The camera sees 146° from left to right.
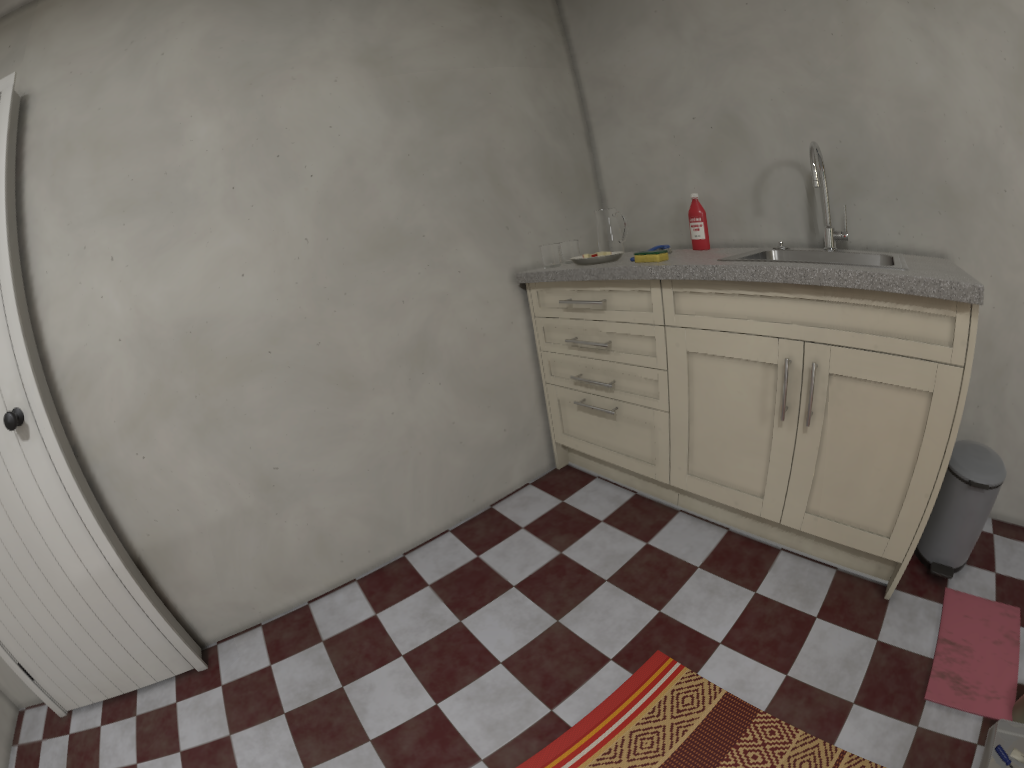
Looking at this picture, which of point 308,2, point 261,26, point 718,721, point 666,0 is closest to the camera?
point 718,721

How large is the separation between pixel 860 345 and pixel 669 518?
0.929m

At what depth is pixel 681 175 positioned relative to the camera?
1422 mm

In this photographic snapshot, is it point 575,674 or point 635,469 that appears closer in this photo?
point 575,674

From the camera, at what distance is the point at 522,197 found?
1521 millimetres

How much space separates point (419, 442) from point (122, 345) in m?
1.071

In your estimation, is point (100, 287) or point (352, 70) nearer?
point (100, 287)

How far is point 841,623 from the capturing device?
2.341 feet

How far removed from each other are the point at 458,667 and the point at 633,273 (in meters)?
1.242

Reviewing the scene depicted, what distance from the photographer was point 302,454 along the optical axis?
116.9 cm

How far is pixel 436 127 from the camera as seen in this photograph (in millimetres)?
1241

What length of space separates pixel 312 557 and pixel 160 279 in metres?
1.044

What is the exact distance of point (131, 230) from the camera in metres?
0.720

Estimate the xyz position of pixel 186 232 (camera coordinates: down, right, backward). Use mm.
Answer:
(-435, -934, -834)

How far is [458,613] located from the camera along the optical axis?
113.3 cm

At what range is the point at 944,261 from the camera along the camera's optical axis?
25.83 inches

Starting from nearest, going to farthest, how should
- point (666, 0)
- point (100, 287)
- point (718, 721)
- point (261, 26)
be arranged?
1. point (718, 721)
2. point (100, 287)
3. point (261, 26)
4. point (666, 0)

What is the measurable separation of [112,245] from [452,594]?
1.535m

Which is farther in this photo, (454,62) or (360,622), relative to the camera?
(454,62)

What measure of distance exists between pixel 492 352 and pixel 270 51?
4.594 ft

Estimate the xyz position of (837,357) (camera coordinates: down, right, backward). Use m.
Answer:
(-0.063, 0.774, -0.739)

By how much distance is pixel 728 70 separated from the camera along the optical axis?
1.045m

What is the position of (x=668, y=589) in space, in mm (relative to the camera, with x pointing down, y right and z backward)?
(630, 479, -1062)
